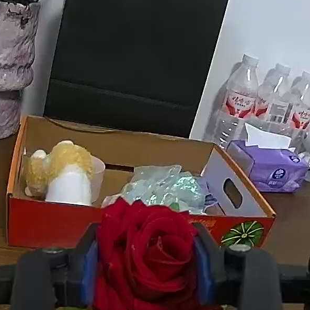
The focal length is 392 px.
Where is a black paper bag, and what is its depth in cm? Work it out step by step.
Pixel: (135, 58)
Edge pixels: (57, 35), (208, 71)
Apparent span = √((208 − 57)² + (71 − 35)²) = 155 px
Physical span ≈ 25.2 cm
Distance = focal length × physical span / apparent span = 392 × 25.2 / 155 = 63.7 cm
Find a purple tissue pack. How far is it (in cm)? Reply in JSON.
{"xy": [271, 170], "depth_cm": 68.6}
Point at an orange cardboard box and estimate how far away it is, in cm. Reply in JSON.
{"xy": [57, 219], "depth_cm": 40.8}
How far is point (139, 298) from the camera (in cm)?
12.1
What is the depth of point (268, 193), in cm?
70.8
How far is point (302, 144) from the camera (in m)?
0.827
